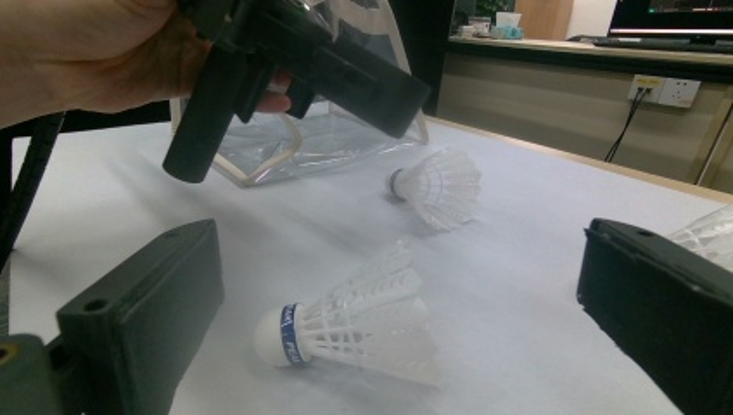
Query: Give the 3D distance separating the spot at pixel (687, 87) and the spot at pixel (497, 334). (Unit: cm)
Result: approximately 122.5 centimeters
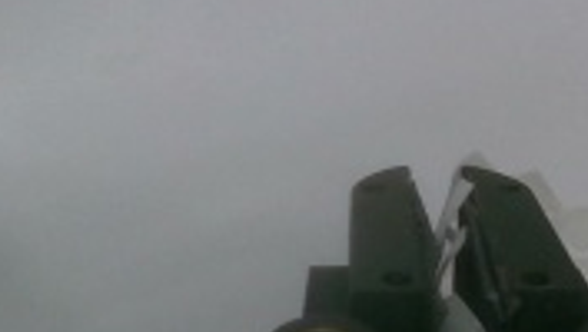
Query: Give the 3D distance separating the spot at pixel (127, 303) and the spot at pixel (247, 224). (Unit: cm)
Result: approximately 3.4 centimeters
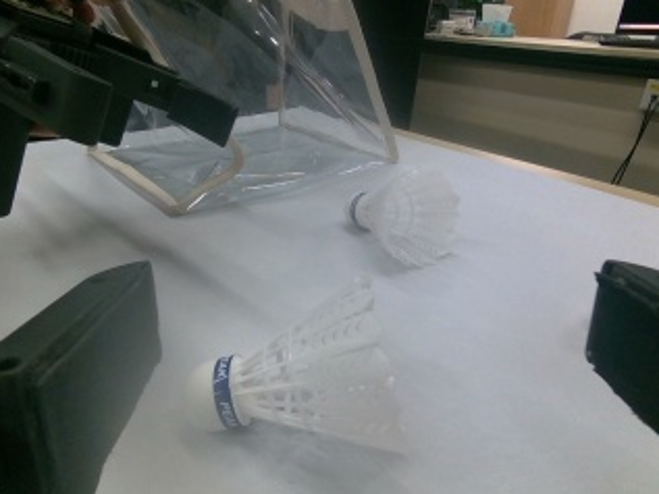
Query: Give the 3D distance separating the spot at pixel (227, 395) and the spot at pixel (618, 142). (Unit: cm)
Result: approximately 134.9 centimeters
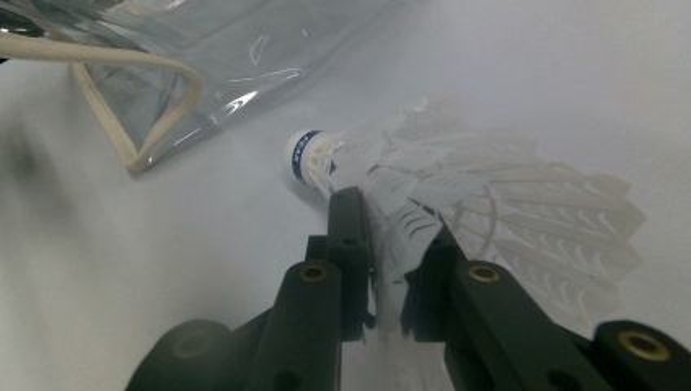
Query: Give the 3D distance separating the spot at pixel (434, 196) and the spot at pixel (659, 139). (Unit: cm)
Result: approximately 11.3 centimeters
